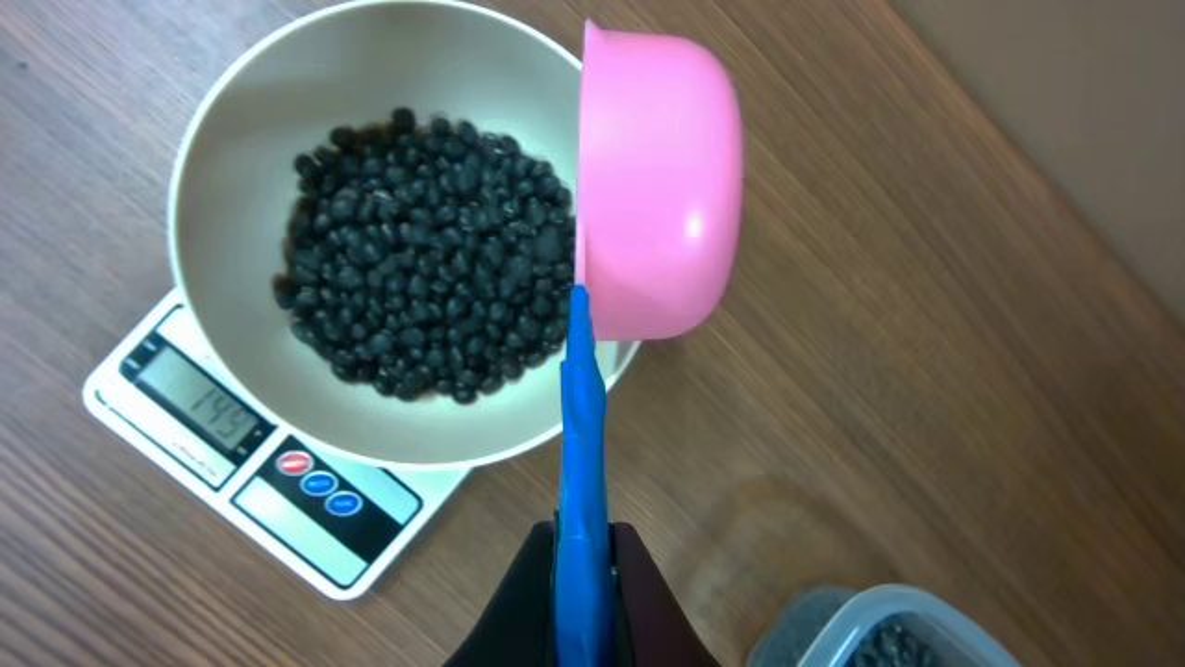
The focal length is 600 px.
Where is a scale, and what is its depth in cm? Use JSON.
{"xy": [330, 510], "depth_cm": 27.2}
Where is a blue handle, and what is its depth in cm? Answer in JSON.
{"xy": [574, 604], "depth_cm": 6.8}
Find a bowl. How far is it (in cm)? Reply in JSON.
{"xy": [430, 56], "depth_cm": 23.6}
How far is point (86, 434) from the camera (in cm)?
26.9
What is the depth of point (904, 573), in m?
0.361
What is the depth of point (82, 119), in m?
0.276
